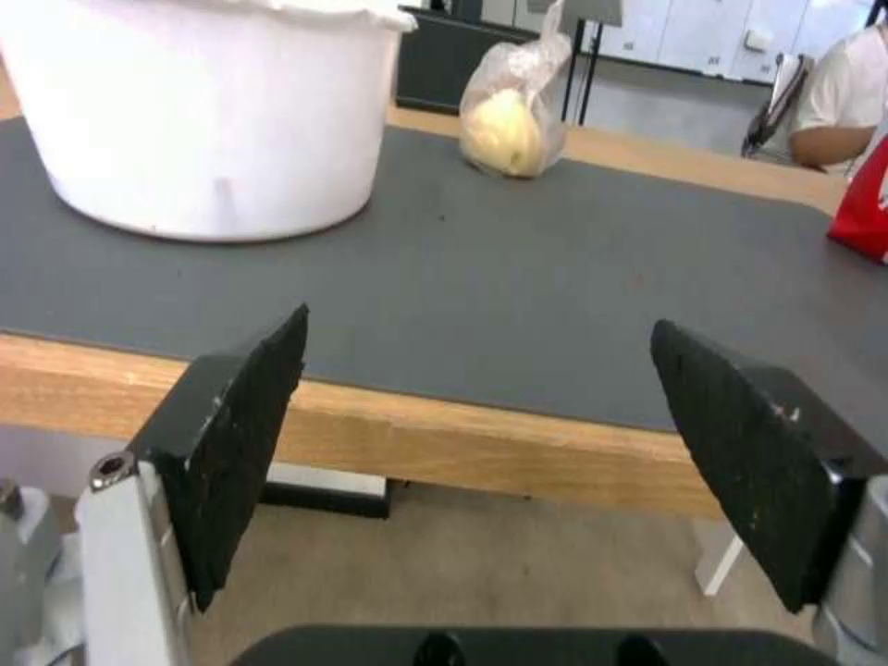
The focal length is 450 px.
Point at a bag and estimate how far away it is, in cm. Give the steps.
Pixel: (513, 132)
Edges: (468, 83), (556, 89)
Apparent span = √((556 - 468)² + (89 - 83)²) = 88 px
Real span ≈ 8.3 cm
Distance = focal length × real span / apparent span = 450 × 8.3 / 88 = 42.4 cm
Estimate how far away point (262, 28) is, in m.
0.214
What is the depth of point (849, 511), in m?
0.075
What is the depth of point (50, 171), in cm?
24.6
